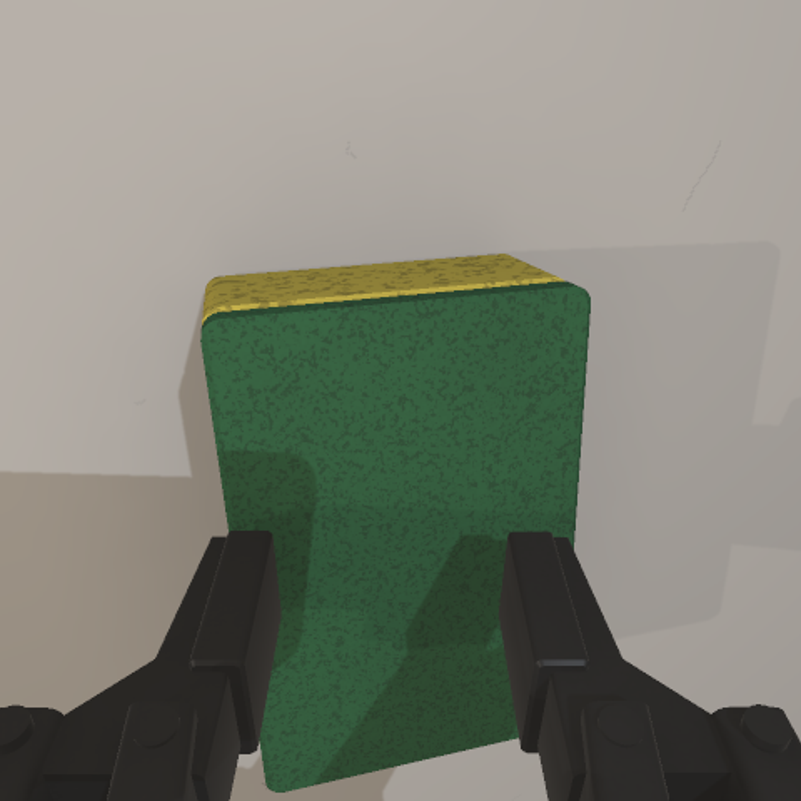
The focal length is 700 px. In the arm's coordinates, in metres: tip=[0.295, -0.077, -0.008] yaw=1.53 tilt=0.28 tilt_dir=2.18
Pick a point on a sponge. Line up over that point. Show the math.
Sponge: at (392, 489)
Spot straight below the gripper: (379, 544)
Error right in the image ≈ 0.002 m
Error up in the image ≈ 0.009 m
Image right, in the arm's axes = (cos(yaw), sin(yaw)) = (cos(1.53), sin(1.53)) = (0.041, 0.999)
Image up, in the arm's axes = (-sin(yaw), cos(yaw)) = (-0.999, 0.041)
Move = error right × image right + error up × image up = 0.002 × (0.041, 0.999) + 0.009 × (-0.999, 0.041) = (-0.009, 0.002) m
New position = tip + move = (0.295, -0.077) + (-0.009, 0.002) = (0.286, -0.075) m
Length of the move = √((-0.009)² + 0.002²) = 0.009 m
Lined up to begin with (within 0.02 m)? 0.009 < 0.02, so yes
